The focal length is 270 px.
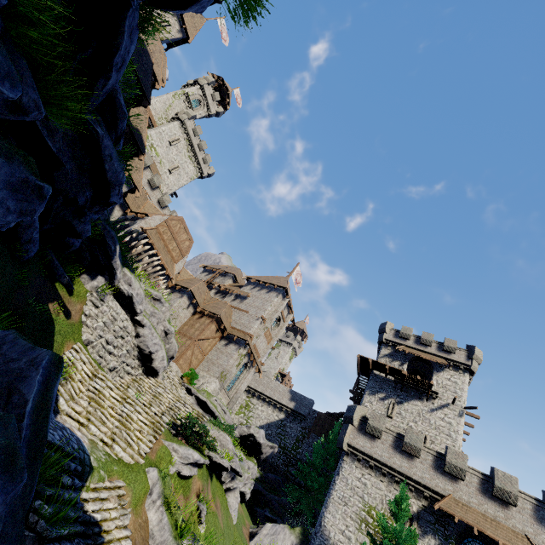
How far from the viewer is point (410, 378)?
31.5 metres

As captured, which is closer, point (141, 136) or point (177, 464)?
point (177, 464)

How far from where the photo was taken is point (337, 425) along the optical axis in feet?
106

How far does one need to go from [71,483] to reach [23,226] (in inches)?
261

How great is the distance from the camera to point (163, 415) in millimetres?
15258

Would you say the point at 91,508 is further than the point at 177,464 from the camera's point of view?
No

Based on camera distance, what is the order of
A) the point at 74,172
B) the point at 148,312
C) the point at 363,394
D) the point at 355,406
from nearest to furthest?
the point at 74,172, the point at 148,312, the point at 355,406, the point at 363,394

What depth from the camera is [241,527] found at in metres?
20.1

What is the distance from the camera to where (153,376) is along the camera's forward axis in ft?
61.2

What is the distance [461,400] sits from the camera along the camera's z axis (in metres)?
29.8

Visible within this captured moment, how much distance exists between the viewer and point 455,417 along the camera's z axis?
28.7m

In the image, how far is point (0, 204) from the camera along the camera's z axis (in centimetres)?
437

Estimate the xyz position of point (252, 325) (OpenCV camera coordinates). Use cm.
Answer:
(-238, 634, 3247)

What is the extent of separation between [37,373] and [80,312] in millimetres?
8674

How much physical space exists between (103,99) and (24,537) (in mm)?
9114

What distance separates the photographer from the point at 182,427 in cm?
1455

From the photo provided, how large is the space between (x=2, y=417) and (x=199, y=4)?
309 inches

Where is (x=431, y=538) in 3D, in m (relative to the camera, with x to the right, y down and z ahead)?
(10.94, 18.33, 18.77)

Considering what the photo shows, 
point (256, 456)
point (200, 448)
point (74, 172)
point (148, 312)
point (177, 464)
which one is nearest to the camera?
point (74, 172)

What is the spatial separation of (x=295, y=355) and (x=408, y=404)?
162 ft

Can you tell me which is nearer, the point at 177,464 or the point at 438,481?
the point at 177,464

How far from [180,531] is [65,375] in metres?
7.06

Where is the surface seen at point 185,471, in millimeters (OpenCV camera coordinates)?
(-4031, 9184, 12586)
